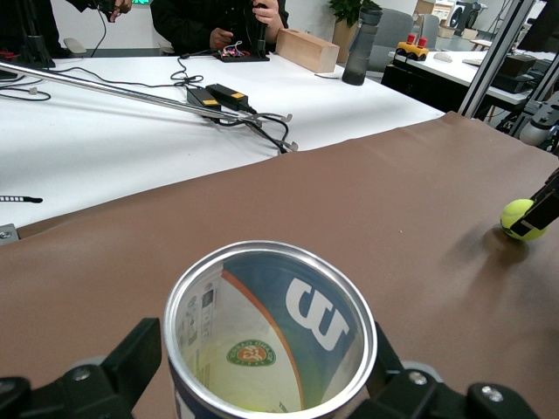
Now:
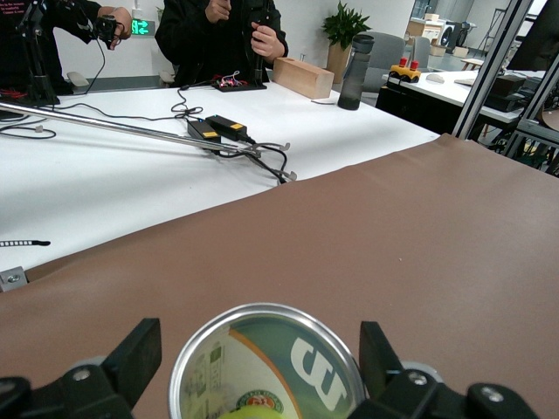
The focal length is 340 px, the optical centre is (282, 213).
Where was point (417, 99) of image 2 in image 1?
[424, 78]
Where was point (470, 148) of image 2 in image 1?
[475, 127]
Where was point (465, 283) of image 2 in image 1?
[466, 256]
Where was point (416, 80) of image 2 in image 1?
[423, 58]
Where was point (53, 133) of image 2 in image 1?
[48, 96]
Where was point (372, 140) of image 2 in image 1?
[376, 115]
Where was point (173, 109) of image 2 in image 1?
[172, 77]
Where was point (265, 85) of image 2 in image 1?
[267, 57]
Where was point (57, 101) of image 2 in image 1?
[52, 64]
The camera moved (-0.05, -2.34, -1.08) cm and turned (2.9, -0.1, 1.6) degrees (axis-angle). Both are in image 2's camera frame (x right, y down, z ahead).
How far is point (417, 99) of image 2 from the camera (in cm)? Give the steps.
Match in image 1: (424, 78)
Lens distortion: small
Corrected for the turn = (424, 78) rotated by (-2.9, 0.1, -1.6) degrees = (419, 94)
Shift in y = 94 − 99 = -5 px, too small to triangulate
Depth ≈ 171.2 cm
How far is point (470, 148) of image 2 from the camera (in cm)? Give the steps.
Match in image 1: (475, 127)
Lens distortion: small
Corrected for the turn = (475, 127) rotated by (-2.9, 0.1, -1.6) degrees = (471, 140)
Shift in y = 140 − 148 = -8 px, too small to triangulate
Depth ≈ 101.8 cm
